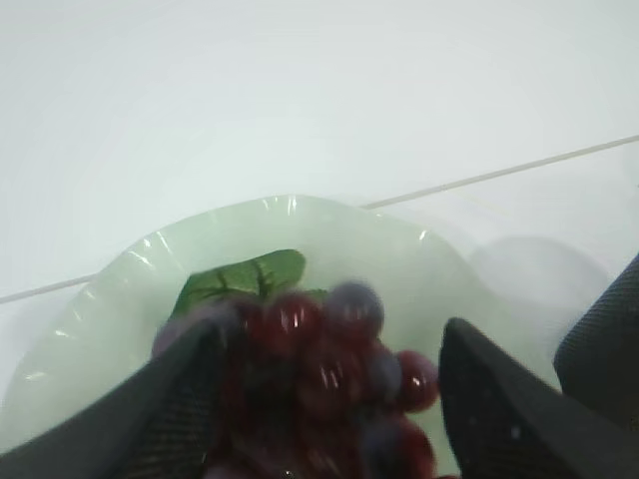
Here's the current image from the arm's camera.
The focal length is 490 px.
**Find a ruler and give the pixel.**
no ruler visible

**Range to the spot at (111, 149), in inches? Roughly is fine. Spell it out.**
thirteen inches

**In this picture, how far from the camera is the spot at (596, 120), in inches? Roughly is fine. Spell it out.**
thirteen inches

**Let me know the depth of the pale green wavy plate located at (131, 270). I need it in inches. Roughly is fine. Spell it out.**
nine inches

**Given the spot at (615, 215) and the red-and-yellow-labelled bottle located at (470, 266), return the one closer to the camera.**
not found

